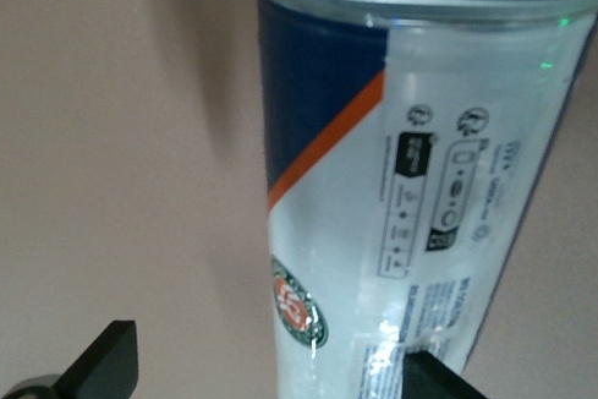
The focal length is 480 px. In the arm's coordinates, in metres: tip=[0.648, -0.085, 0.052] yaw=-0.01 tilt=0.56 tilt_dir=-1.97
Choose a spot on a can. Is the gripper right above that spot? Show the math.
Can: pixel (426, 154)
Where the gripper would land: (277, 352)
Gap right in the image ~ 0.039 m
Gap up in the image ~ 0.096 m
Image right, in the arm's axes = (cos(yaw), sin(yaw)) = (cos(-0.01), sin(-0.01)) = (1.000, -0.010)
Image up, in the arm's axes = (-sin(yaw), cos(yaw)) = (0.010, 1.000)
Move = gap right * image right + gap up * image up = 0.039 * (1.000, -0.010) + 0.096 * (0.010, 1.000) = (0.040, 0.096) m
Target = tip + move = (0.648, -0.085) + (0.040, 0.096) = (0.688, 0.011) m
Distance to move = sqrt(0.040**2 + 0.096**2) = 0.104 m
Lined up (within 0.02 m)? 0.104 >= 0.02, so no
